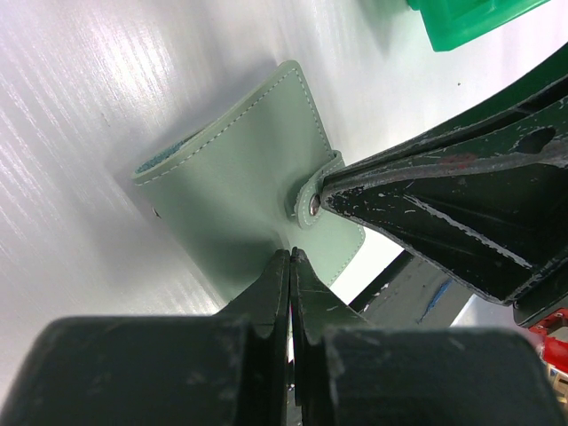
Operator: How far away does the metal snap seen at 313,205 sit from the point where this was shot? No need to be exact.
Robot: Maybe 0.15 meters.
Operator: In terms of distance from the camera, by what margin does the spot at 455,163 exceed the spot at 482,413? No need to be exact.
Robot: The spot at 455,163 sits 0.08 meters further back.
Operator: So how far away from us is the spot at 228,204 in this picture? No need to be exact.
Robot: 0.13 meters, roughly.
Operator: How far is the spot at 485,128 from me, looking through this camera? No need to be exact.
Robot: Depth: 0.11 meters.
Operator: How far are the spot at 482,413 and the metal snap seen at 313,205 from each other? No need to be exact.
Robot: Looks like 0.12 meters.
